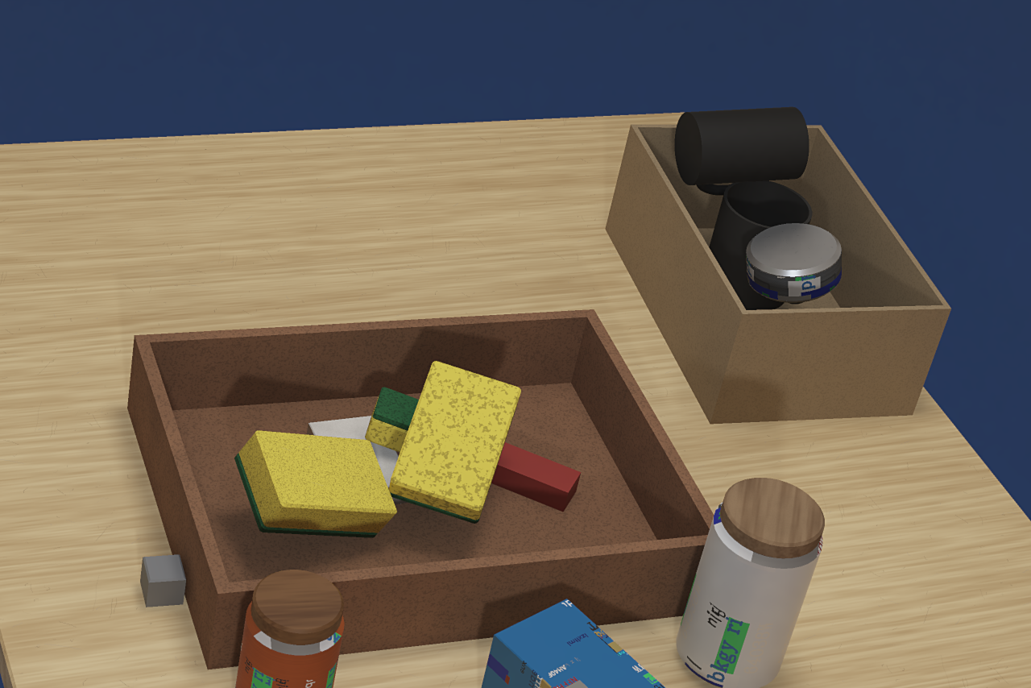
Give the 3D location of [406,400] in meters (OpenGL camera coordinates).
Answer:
(-0.089, -0.046, -1.795)

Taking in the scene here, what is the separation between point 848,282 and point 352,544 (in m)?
0.619

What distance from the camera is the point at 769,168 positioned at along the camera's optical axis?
79.69 inches

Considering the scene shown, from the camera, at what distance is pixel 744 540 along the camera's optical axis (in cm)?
158.2

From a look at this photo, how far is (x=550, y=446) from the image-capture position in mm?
1856

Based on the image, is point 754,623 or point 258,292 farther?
point 258,292

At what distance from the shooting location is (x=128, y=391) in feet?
5.965

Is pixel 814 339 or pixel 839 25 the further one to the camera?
pixel 839 25

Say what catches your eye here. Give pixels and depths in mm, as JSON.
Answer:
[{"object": "sponge", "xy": [314, 485], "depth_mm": 1659}]

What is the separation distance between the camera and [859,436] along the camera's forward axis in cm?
195.1

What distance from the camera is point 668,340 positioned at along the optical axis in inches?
79.11

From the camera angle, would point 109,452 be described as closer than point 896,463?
Yes

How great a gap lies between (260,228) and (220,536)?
0.434 meters

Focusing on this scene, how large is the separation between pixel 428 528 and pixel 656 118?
744 mm

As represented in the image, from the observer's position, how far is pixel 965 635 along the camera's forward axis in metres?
1.762

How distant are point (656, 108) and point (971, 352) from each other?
2.799 feet

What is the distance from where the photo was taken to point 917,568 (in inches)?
71.59

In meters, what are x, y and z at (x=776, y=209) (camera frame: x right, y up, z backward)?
(0.248, 0.129, -2.098)
